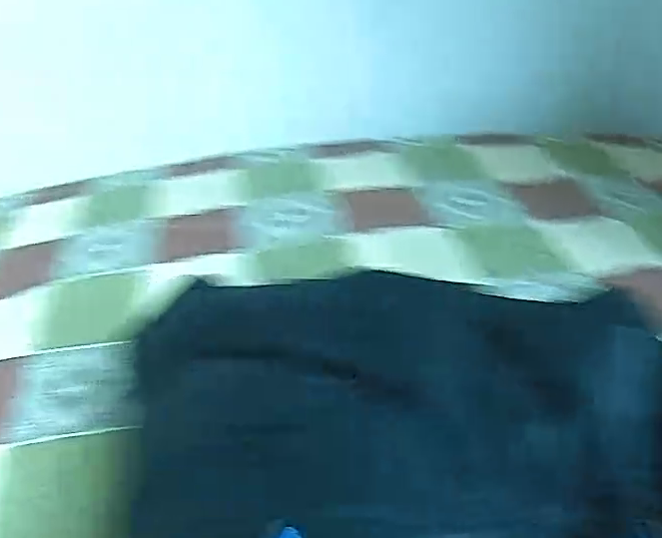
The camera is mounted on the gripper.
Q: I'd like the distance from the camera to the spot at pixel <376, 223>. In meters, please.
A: 0.629 meters
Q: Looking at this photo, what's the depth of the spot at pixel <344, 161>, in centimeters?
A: 77.5 centimeters
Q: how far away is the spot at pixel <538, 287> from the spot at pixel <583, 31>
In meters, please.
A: 0.519 meters
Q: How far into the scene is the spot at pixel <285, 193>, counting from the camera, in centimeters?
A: 70.3 centimeters
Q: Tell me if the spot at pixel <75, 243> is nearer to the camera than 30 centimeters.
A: No
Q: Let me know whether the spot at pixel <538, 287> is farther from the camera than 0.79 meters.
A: No
